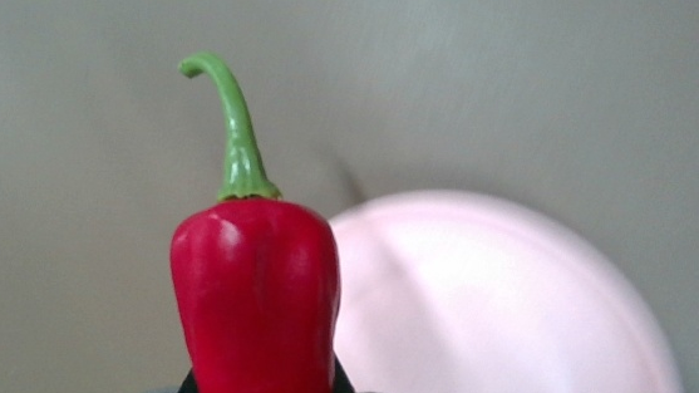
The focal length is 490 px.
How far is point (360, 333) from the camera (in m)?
0.26
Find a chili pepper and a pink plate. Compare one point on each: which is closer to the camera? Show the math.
Chili pepper: at (256, 324), depth: about 11.2 cm
Pink plate: at (500, 337), depth: about 24.0 cm
Depths: 11.2 < 24.0
Answer: chili pepper
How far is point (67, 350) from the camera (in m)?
0.35
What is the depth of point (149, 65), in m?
0.31
